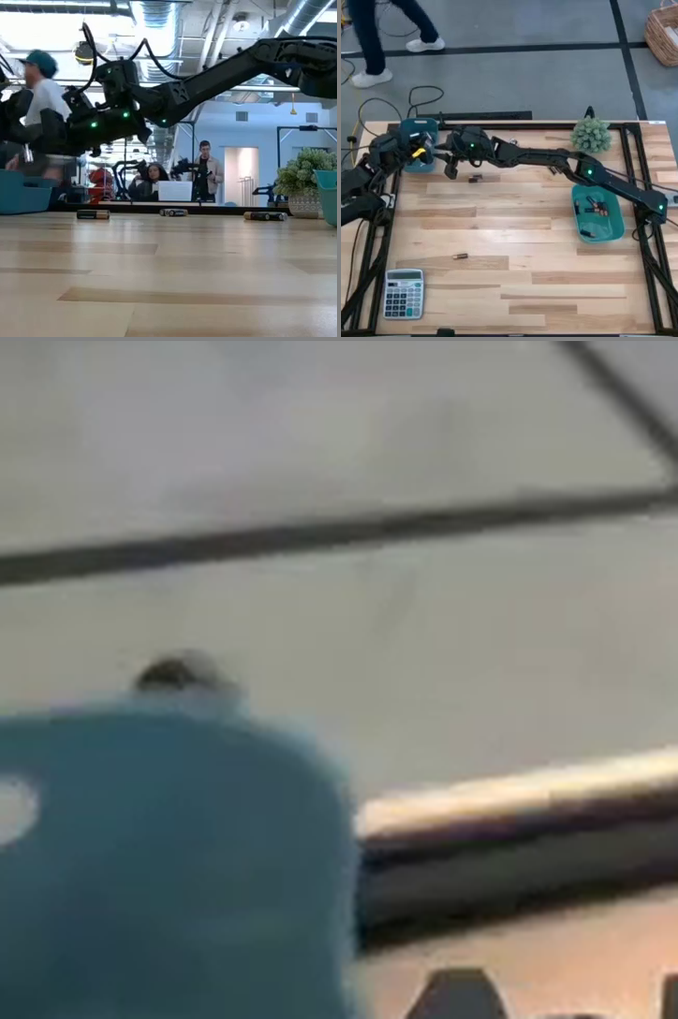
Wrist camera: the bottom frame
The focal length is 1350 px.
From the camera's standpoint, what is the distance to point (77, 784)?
23.1cm

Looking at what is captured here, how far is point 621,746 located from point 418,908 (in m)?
1.40

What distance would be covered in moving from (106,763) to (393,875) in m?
0.09

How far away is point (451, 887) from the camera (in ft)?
0.97

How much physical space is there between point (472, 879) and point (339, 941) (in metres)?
0.08

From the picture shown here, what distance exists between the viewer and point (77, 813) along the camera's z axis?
0.23 m

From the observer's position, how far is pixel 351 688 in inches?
66.06

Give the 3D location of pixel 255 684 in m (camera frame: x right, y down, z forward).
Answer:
(-0.097, 0.008, 1.667)

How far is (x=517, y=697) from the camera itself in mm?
1699

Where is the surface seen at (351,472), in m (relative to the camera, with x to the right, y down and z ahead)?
(0.025, -0.308, 2.069)

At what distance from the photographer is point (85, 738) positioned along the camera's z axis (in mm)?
227

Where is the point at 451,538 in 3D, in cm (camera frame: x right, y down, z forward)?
(16.6, -20.0, 196.0)

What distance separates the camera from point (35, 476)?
6.450 feet

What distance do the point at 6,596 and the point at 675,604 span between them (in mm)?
903

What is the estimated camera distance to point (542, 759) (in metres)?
1.61

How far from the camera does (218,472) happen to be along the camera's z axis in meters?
2.03

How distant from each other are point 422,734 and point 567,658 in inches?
10.52

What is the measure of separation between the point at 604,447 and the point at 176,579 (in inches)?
31.73
